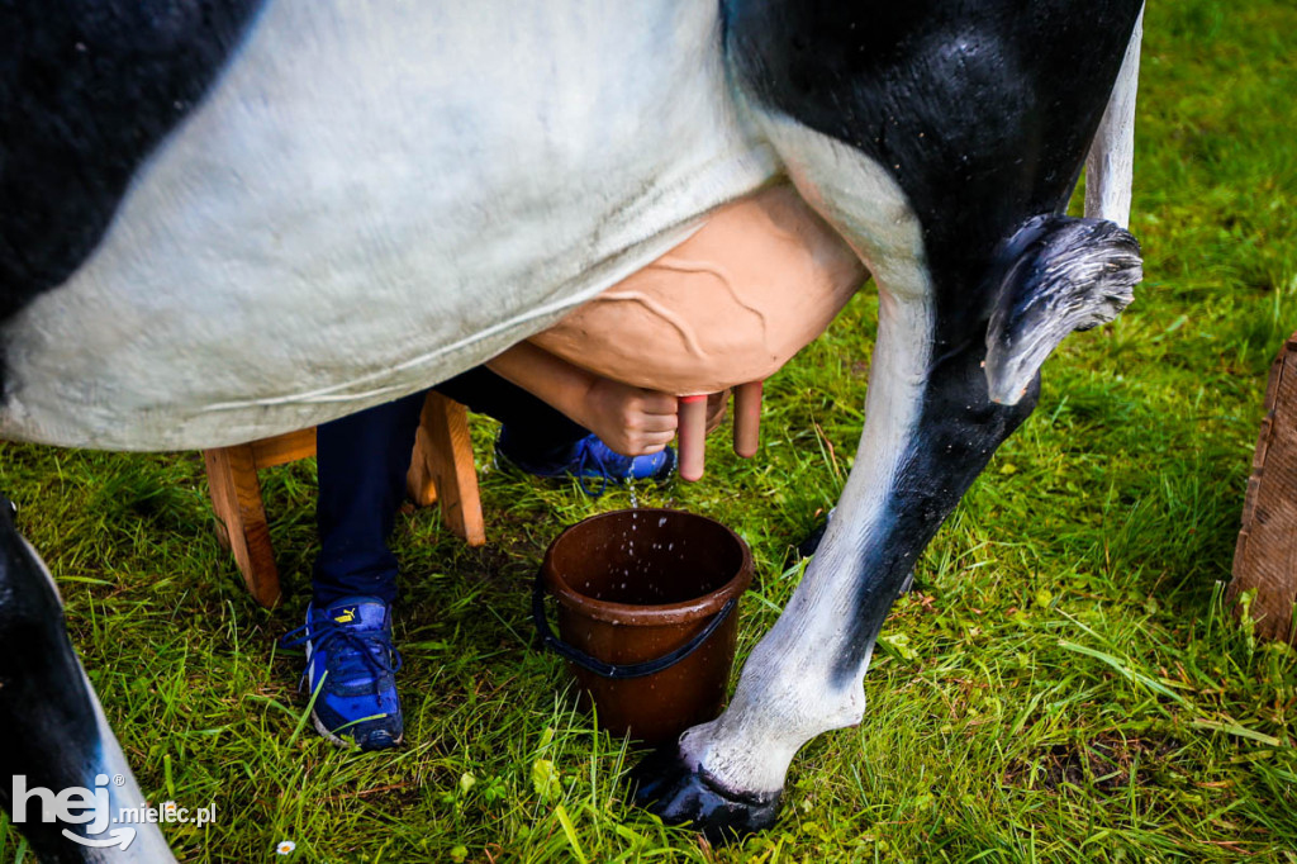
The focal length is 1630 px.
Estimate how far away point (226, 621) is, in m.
2.148
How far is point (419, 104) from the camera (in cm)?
134.7
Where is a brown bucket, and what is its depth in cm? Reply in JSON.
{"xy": [646, 615], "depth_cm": 184.2}
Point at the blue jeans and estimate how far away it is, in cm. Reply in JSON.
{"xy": [384, 466], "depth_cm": 205.9}
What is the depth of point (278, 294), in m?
1.384
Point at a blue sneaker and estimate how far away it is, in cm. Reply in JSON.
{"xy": [593, 464], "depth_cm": 249.7}
